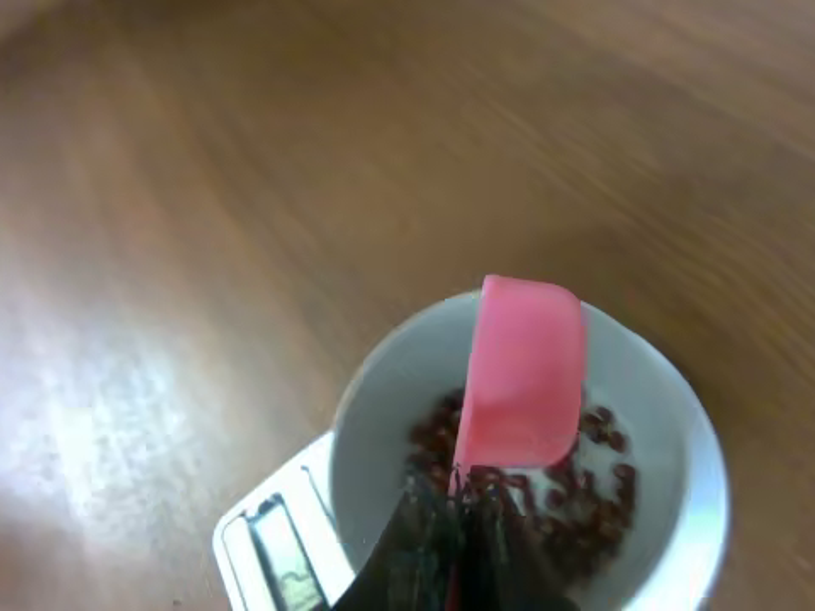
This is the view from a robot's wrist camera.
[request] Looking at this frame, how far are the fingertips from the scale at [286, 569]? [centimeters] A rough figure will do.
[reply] 19
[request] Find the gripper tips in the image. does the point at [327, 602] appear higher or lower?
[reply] lower
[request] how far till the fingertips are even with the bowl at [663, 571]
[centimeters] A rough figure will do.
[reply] 4
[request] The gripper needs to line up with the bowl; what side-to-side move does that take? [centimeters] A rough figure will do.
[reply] right by 5
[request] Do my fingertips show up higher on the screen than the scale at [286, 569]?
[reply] yes
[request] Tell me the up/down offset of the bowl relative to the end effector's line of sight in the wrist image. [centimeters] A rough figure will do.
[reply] down by 6
